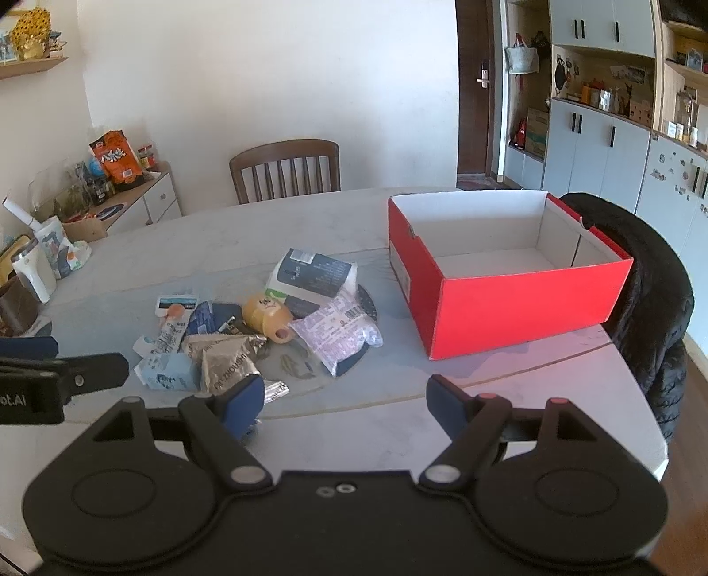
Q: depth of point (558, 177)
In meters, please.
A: Approximately 2.018m.
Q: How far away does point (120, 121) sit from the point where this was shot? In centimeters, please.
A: Looks like 100.0cm.
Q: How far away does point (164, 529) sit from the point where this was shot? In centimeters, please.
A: Looks like 3.7cm.
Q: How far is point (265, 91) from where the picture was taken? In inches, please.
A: Approximately 42.3in.
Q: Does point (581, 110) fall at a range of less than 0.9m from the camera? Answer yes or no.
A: no
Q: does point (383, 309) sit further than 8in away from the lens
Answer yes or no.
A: yes
